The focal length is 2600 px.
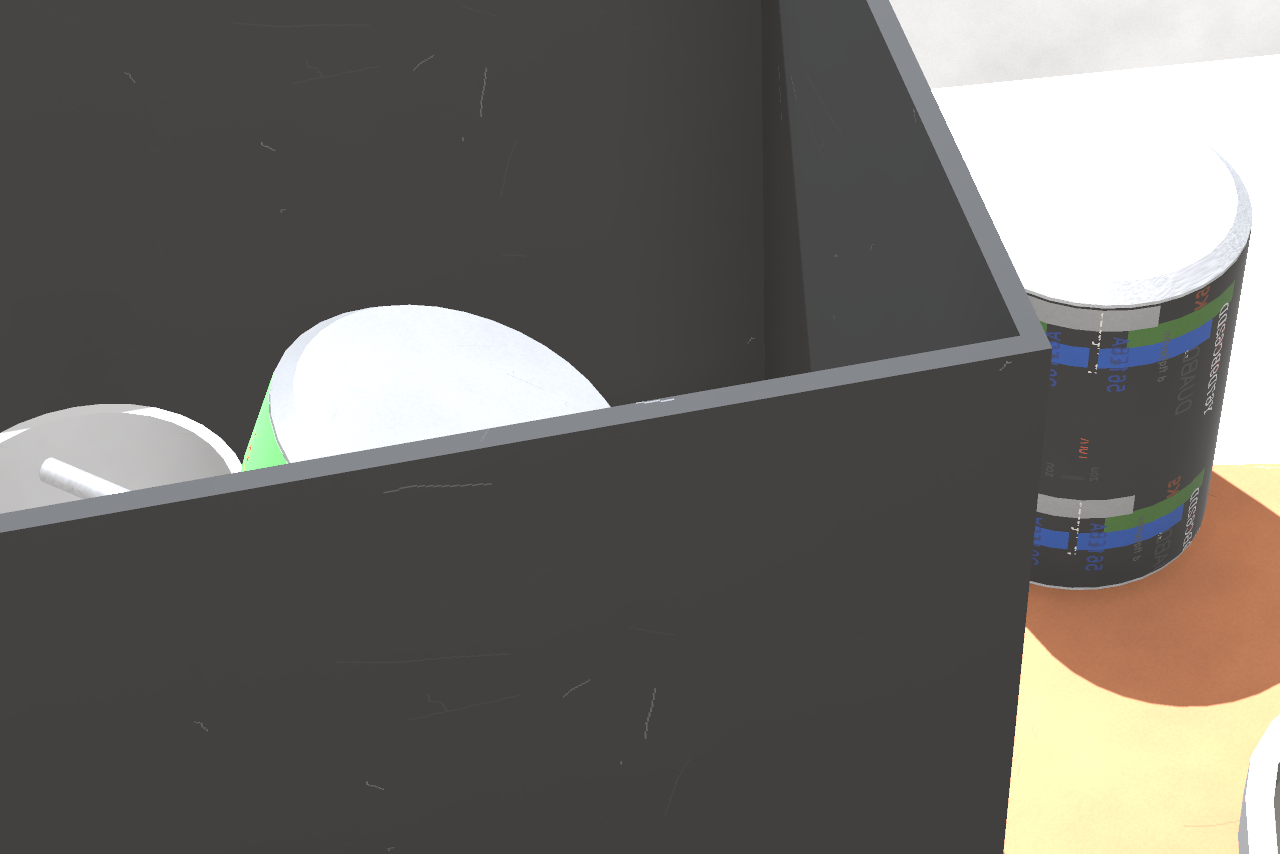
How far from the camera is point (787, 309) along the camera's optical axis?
66.1cm

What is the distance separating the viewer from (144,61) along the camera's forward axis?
600mm

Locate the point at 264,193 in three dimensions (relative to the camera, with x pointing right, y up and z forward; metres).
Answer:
(-0.091, 0.057, 0.634)

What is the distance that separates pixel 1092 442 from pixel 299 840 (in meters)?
0.248

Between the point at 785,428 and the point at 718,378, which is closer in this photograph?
the point at 785,428

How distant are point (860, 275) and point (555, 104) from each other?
10.6 cm

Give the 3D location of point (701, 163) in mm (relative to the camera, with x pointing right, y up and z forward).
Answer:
(15, 66, 655)

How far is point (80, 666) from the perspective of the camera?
17.65 inches

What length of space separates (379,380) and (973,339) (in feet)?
0.488

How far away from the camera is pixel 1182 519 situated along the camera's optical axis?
2.245 feet

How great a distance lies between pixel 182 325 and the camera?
65.7 centimetres

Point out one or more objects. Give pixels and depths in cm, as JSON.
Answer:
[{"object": "can", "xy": [1121, 327], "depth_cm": 62.2}]

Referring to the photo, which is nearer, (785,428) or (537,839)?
(785,428)

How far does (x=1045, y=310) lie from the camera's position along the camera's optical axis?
623 mm

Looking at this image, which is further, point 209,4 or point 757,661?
point 209,4

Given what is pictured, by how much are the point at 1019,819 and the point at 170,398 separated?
0.241m

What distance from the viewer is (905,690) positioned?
500 mm

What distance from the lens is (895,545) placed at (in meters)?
0.470
